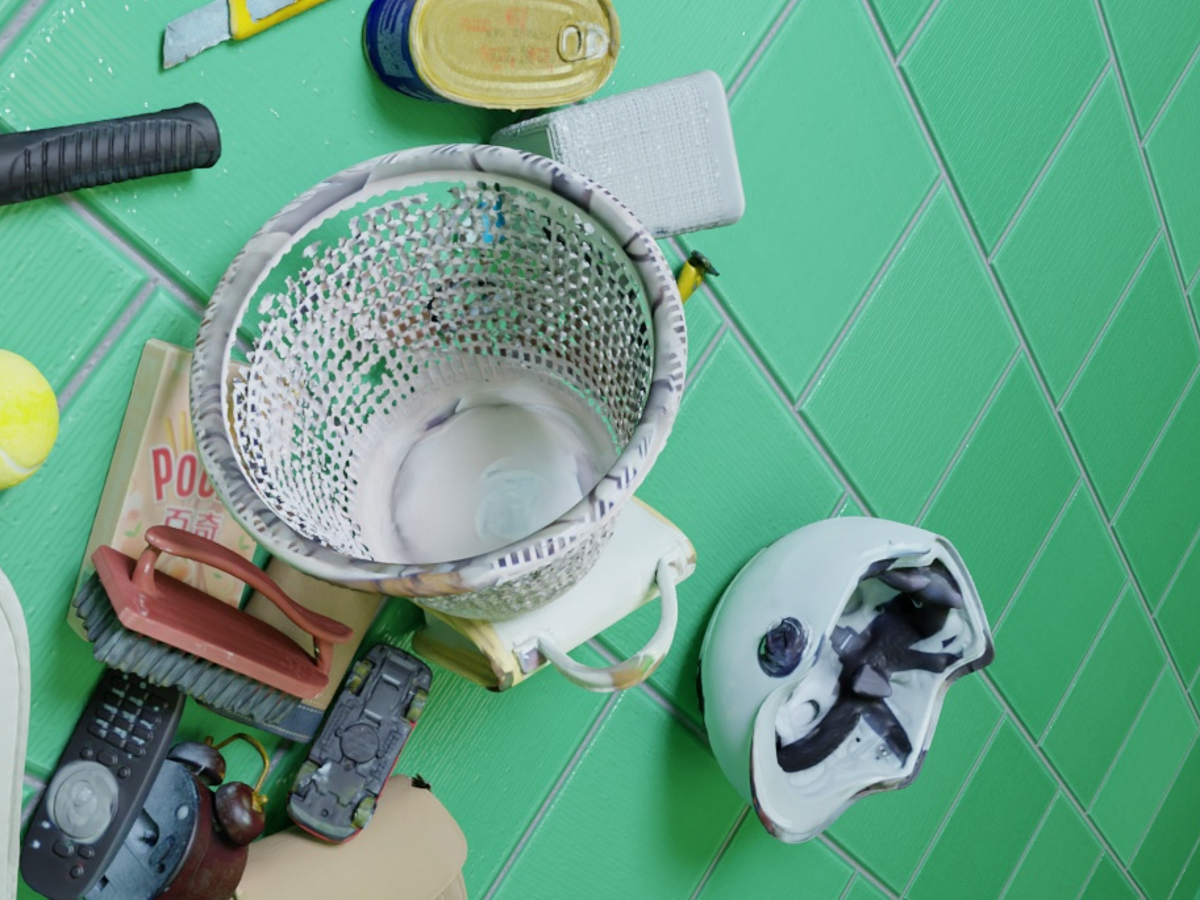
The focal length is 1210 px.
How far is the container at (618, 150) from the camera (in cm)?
70.2
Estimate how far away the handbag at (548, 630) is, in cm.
73.0
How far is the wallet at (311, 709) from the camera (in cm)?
70.3
